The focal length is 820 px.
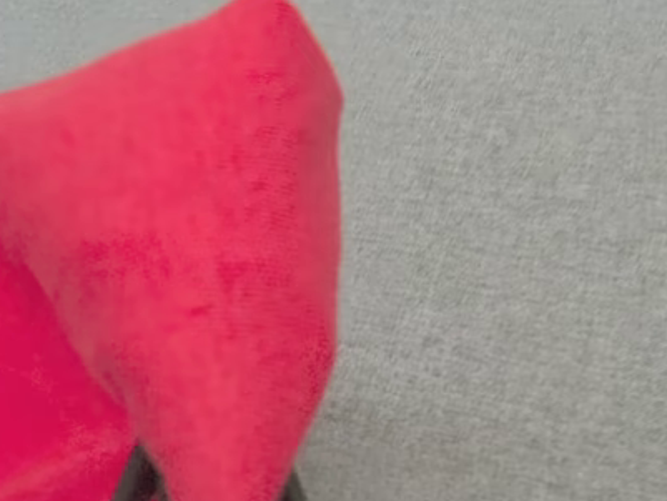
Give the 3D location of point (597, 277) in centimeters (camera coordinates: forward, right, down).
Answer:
(23.6, 7.0, 0.8)

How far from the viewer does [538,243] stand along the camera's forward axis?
244 mm

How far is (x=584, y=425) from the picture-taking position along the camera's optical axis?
207 mm

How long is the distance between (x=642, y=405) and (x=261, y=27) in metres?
0.154

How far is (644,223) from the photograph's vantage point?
24.7 cm

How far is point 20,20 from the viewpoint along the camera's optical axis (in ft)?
1.203

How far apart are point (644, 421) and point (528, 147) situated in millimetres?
98

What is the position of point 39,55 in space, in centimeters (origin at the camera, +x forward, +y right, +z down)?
(34.1, -12.5, -8.4)

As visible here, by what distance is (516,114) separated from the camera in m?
0.283

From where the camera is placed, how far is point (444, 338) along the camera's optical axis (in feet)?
0.740

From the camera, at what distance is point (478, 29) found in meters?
0.320

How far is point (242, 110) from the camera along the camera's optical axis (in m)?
0.093

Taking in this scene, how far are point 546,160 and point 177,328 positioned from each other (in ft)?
0.666

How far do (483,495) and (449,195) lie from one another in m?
0.096

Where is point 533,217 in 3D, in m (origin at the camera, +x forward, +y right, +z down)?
(0.251, 0.056, -0.009)

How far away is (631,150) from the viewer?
0.267 metres
